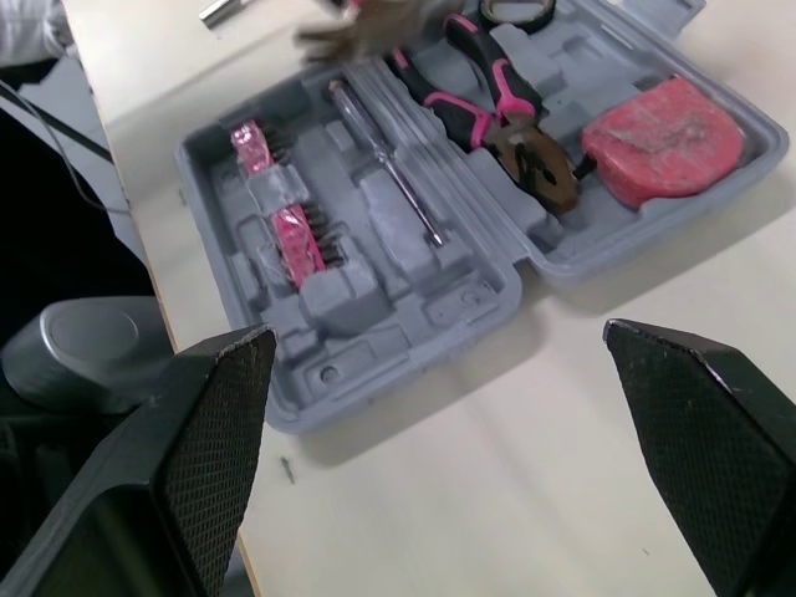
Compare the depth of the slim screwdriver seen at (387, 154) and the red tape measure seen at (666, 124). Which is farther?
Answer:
The slim screwdriver.
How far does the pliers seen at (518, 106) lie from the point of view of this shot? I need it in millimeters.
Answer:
Around 241 millimeters.
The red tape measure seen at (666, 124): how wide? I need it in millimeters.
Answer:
Around 60 millimeters.
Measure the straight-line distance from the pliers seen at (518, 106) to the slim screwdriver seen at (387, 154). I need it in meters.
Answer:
Around 0.070 meters.
